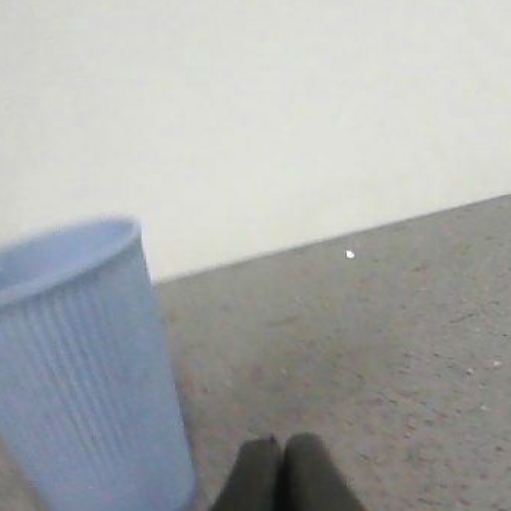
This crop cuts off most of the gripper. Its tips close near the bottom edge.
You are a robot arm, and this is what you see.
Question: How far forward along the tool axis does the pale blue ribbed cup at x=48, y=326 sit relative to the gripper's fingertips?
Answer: around 12.1 cm

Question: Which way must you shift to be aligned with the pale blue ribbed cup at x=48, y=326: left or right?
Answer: left

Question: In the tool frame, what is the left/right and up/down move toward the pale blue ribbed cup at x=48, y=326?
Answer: 7.6 cm left, 2.3 cm down

